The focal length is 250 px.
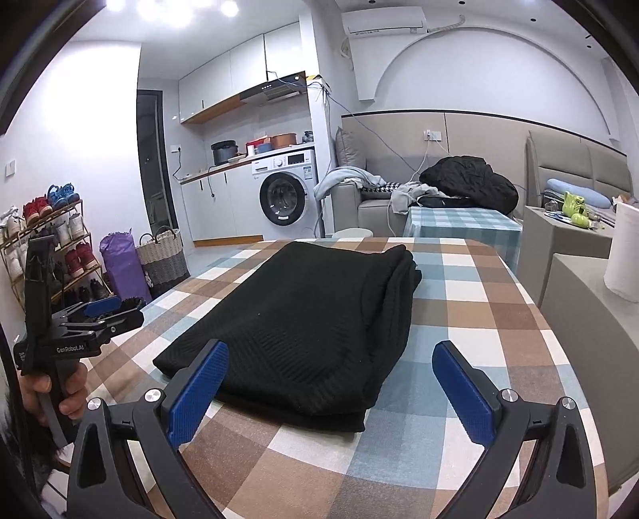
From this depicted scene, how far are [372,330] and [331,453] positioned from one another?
14.3cm

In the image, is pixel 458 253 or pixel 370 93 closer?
pixel 458 253

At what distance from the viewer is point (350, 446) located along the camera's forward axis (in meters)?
0.165

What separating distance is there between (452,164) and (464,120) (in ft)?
3.596

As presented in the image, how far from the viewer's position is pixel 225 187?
8.867 ft

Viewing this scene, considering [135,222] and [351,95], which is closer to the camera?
[135,222]

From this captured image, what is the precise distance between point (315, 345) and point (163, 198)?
391.5cm

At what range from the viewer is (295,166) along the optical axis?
88.67 inches

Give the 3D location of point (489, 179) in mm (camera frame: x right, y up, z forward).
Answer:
(1422, 856, 1723)

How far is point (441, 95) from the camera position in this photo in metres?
2.250

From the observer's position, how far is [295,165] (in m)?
2.244

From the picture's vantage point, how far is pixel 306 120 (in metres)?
2.702

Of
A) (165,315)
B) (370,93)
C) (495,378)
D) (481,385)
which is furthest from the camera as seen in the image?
(370,93)

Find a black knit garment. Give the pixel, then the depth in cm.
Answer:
(312, 319), 28.9 cm

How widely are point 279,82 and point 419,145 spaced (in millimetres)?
1874

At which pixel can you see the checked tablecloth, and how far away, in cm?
(471, 319), 27.6 cm

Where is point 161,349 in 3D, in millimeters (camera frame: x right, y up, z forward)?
(-253, -111, 294)

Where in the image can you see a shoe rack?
(74, 240)

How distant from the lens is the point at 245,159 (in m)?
2.467

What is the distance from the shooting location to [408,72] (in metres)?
2.205
